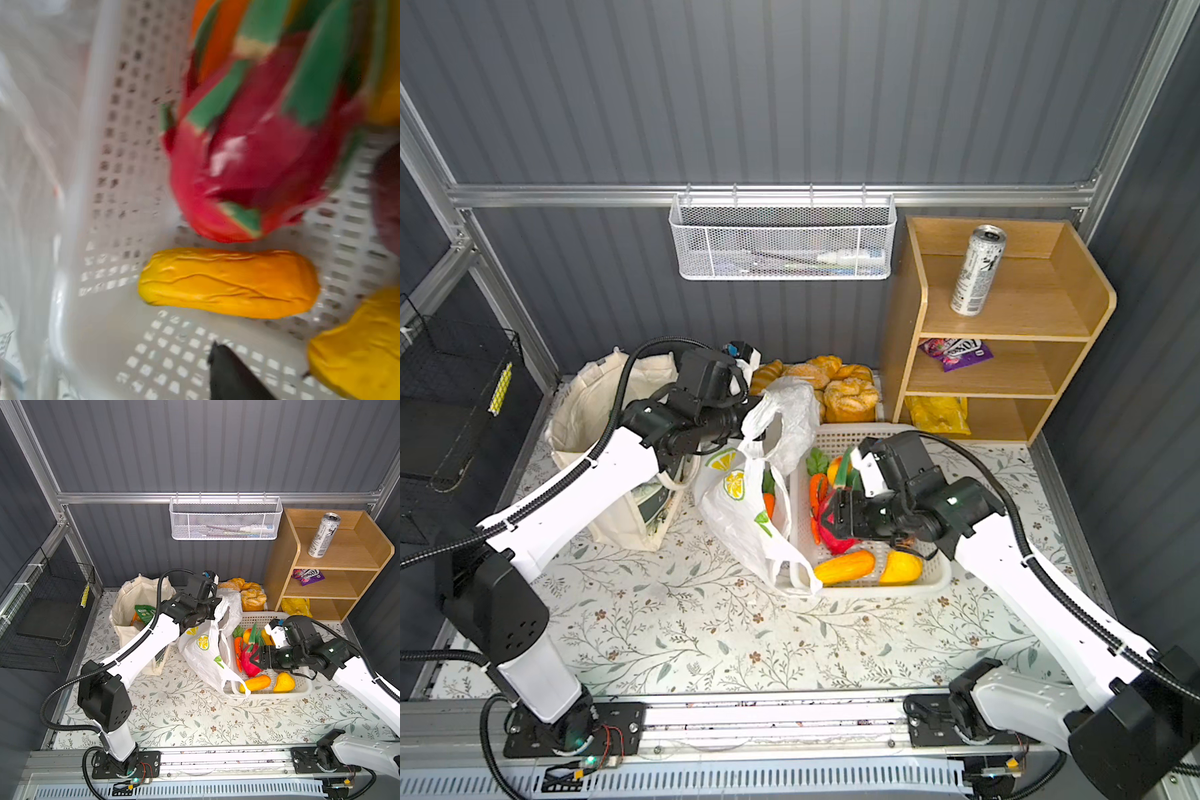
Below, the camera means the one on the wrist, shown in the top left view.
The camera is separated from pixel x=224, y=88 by 163mm.
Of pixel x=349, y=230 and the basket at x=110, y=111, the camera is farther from pixel x=349, y=230.
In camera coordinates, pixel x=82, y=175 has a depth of 181mm.
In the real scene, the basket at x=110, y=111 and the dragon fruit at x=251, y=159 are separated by 90mm, point to point.
